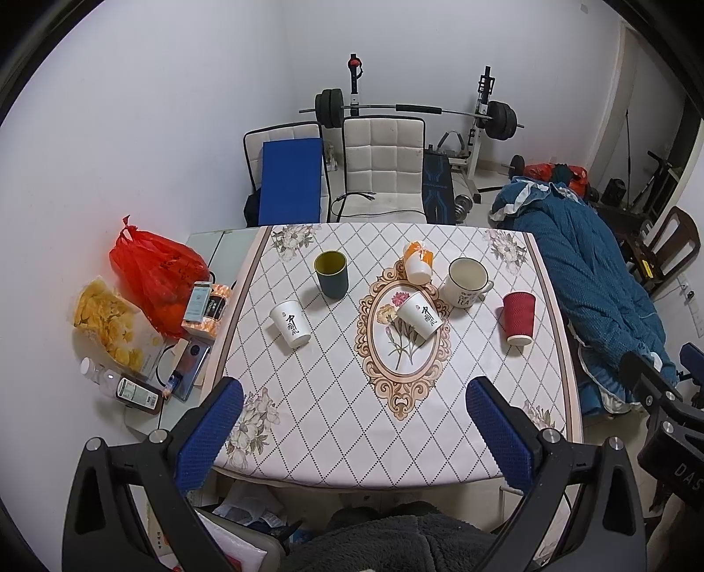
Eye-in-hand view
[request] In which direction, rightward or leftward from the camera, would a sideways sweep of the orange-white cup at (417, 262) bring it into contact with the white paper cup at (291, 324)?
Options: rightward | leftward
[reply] leftward
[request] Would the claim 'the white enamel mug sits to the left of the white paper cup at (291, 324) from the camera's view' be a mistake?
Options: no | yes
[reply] yes
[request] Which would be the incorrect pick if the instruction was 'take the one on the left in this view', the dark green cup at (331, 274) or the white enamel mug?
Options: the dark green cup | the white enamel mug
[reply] the white enamel mug
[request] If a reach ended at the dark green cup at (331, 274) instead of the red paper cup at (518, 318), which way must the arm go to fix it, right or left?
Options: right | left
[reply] right
